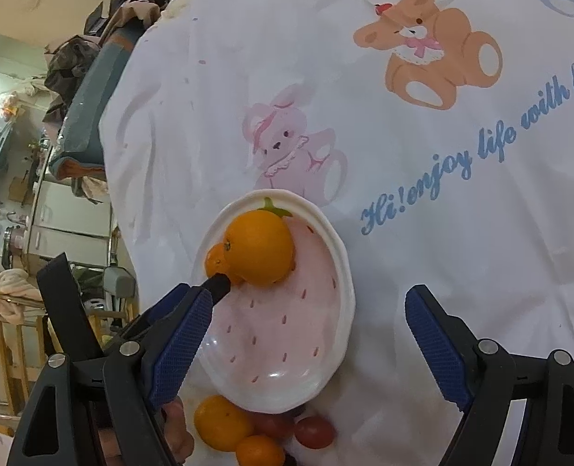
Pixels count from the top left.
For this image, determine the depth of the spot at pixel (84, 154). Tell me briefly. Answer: The camera is 42.7 centimeters from the spot at pixel (84, 154).
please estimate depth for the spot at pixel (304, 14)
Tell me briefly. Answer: About 26.8 centimeters from the camera.
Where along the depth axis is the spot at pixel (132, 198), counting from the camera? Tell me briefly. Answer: Somewhere near 43.9 centimeters.
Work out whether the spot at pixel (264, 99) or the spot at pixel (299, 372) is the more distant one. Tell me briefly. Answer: The spot at pixel (264, 99), I'd say.
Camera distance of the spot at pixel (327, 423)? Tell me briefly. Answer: It's 19.1 centimeters away.
